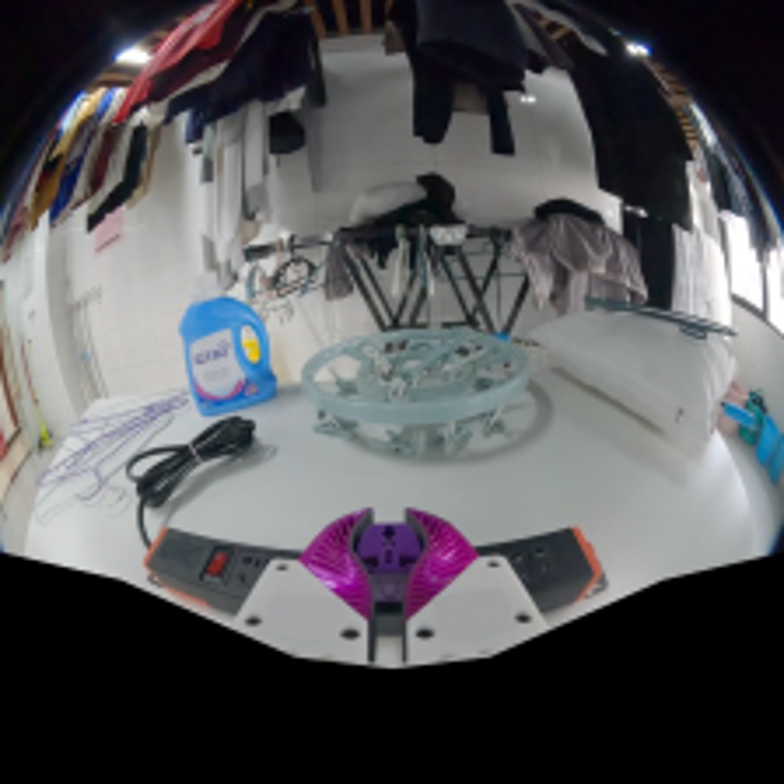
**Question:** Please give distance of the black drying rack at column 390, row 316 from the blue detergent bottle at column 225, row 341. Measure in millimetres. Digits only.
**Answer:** 1135

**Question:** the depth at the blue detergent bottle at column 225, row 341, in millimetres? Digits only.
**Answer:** 425

